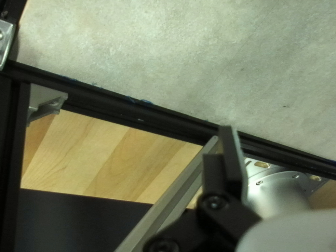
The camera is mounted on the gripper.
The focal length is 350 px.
| direct distance the spot at pixel (x=30, y=87)–the black frame rail at (x=137, y=108) (cm) | 9.1 |
| the spot at pixel (x=176, y=83) camera range (cm) | 32.3 |
| d(the spot at pixel (x=217, y=158), the spot at pixel (x=200, y=40)) (cm) | 18.3 |
| the black frame rail at (x=137, y=108) depth from viewpoint (cm) | 31.6 |
